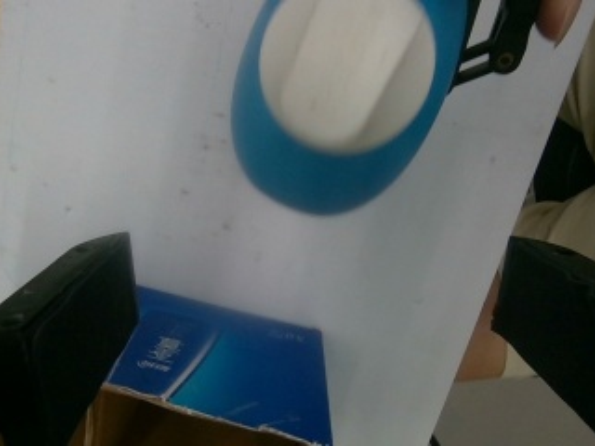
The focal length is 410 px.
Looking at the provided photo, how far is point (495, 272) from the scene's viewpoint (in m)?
0.399

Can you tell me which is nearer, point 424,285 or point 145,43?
point 145,43

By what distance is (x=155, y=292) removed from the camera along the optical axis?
0.389 metres

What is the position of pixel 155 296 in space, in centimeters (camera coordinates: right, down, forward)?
(-13.6, 7.0, 37.9)

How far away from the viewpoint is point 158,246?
38.9cm

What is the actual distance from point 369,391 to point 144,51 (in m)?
0.396

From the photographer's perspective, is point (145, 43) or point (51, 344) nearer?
point (51, 344)

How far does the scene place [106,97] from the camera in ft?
1.191

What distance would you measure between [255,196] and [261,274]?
7.7 centimetres

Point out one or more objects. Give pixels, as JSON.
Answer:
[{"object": "bottle", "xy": [317, 183]}]

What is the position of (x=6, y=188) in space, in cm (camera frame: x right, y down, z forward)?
(-28.7, -3.4, 37.9)

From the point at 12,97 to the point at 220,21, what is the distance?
0.689 ft

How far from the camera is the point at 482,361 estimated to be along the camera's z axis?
50.5cm

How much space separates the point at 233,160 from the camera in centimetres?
37.4

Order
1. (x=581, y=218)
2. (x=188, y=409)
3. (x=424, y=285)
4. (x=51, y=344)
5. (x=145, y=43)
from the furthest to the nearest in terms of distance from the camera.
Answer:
(x=581, y=218) > (x=424, y=285) > (x=145, y=43) > (x=188, y=409) > (x=51, y=344)

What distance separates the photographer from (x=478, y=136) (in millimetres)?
373

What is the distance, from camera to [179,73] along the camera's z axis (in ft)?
1.179

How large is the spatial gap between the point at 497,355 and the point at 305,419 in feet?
1.130
